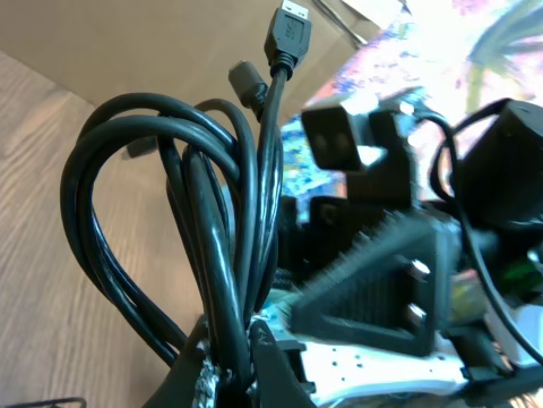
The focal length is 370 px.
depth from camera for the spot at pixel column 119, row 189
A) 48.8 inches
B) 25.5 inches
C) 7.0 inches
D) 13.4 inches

B

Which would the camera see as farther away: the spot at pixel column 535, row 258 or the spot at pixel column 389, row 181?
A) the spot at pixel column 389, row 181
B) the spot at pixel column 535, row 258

B

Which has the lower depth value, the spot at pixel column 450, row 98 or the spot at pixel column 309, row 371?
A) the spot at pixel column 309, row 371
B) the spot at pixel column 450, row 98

A

